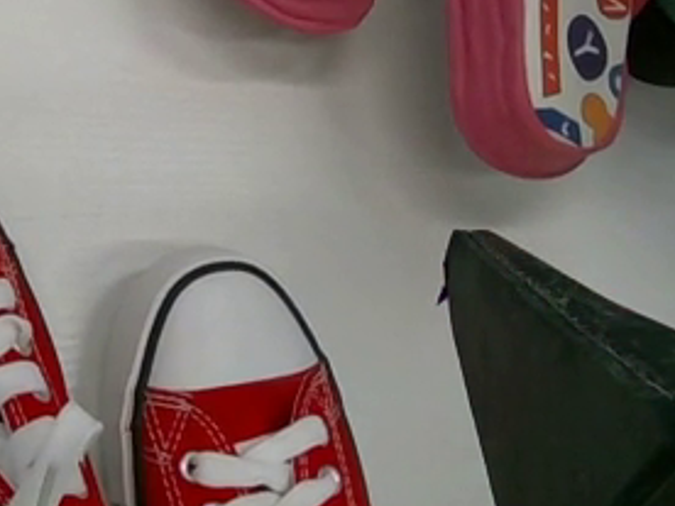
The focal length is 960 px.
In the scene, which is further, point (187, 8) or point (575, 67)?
point (187, 8)

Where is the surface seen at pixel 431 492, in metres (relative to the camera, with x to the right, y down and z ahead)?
(0.036, 0.094, 0.400)

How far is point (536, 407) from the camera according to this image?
118mm

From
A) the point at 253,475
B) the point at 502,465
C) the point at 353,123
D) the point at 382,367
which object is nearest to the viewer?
the point at 502,465

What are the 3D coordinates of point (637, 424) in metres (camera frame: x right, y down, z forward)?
(0.026, 0.015, 0.090)

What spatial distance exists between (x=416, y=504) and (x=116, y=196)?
0.555 feet

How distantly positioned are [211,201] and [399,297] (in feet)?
0.303

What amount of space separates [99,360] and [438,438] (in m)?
0.146

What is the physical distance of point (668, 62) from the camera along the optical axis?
477mm

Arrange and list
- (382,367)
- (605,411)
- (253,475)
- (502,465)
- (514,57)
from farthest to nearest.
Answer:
1. (382,367)
2. (514,57)
3. (253,475)
4. (502,465)
5. (605,411)

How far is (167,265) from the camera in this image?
0.347 meters

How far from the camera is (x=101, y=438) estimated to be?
0.331 metres

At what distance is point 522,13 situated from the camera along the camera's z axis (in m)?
0.360

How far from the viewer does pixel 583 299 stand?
0.376ft

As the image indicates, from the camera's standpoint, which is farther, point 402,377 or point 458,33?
point 402,377

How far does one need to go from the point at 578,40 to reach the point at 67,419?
245 millimetres

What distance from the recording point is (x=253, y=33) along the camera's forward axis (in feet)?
1.376

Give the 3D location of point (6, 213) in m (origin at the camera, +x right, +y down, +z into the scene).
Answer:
(-0.122, -0.014, 0.342)

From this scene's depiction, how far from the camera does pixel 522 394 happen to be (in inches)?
4.84

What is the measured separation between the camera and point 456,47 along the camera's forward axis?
37.4 cm

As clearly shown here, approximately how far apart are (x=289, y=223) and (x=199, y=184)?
4.2 centimetres

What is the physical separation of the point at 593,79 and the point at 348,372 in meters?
0.151

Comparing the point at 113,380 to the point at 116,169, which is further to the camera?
the point at 116,169
